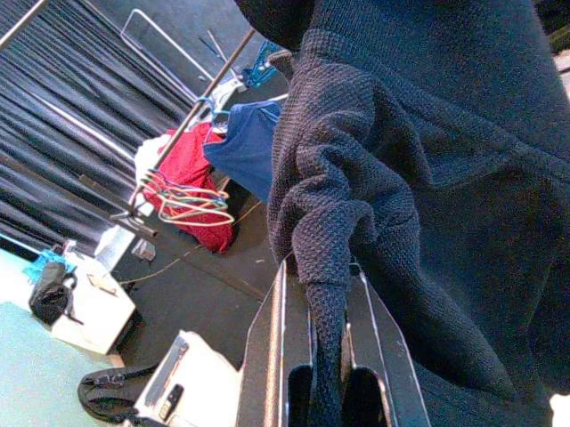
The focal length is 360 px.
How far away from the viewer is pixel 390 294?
98 millimetres

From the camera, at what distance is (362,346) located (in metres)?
0.07

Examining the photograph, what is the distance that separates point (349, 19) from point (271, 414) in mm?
101

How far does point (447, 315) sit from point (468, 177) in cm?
6.0

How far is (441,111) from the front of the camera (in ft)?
0.39

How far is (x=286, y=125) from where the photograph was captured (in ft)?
0.33

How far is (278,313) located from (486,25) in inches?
4.97

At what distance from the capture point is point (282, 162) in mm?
98

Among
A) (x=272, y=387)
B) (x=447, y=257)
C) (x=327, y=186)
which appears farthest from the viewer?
(x=447, y=257)

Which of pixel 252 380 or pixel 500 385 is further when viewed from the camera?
pixel 500 385

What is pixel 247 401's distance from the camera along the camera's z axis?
0.201ft

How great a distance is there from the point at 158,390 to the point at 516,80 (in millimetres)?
1181

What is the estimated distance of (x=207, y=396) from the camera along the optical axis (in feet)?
3.21

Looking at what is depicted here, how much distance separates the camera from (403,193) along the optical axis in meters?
0.10

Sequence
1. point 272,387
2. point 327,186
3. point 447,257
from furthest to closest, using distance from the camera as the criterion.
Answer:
point 447,257, point 327,186, point 272,387

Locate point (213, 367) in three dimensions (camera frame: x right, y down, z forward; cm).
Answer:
(-21.3, 44.4, 101.2)

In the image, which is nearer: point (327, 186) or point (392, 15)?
point (327, 186)

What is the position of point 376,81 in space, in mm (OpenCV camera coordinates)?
(24, -35, 97)

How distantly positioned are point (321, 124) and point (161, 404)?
1156 millimetres

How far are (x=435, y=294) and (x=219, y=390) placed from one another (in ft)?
3.35

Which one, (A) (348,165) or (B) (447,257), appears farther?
(B) (447,257)

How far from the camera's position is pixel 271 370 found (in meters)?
0.06

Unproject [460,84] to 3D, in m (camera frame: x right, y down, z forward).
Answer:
(0.063, -0.046, 0.130)
